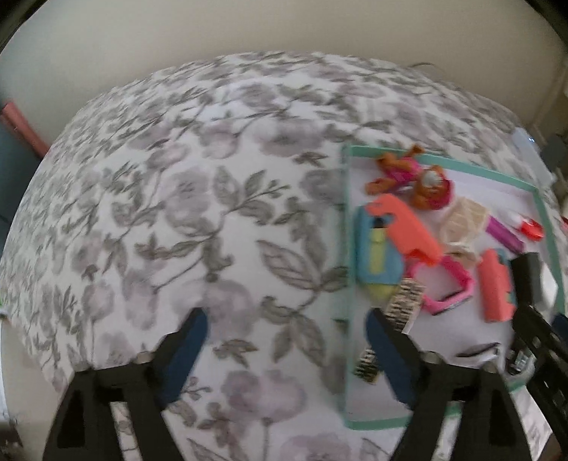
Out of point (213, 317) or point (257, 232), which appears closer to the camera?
point (213, 317)

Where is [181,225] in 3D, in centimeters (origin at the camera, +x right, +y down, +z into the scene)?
(-10.3, -0.6, 21.9)

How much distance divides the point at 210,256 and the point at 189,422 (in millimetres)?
155

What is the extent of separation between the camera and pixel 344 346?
15.8 cm

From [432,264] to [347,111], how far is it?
8.50 inches

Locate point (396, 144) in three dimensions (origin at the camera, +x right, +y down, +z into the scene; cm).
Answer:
(12.9, -10.2, 23.3)

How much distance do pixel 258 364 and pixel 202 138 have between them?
264mm

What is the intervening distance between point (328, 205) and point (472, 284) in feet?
0.493

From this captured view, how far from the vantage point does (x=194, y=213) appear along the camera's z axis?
222mm

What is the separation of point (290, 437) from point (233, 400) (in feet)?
0.183

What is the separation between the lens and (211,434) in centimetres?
13.1

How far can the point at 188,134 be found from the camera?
27.8 cm

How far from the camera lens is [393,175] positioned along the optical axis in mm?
188

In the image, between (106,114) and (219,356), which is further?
(106,114)

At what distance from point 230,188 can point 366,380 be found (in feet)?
0.694

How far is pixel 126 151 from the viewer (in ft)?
0.905

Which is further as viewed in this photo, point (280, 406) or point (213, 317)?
point (213, 317)

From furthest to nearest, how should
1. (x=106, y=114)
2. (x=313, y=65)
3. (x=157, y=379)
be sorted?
1. (x=106, y=114)
2. (x=313, y=65)
3. (x=157, y=379)

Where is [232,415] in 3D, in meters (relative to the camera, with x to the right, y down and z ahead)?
(-0.042, 0.147, 0.139)

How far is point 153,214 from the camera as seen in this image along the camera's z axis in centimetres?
22.9

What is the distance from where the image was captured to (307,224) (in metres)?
0.206

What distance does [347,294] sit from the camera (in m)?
0.176

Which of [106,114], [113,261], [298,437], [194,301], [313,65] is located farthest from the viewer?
[106,114]
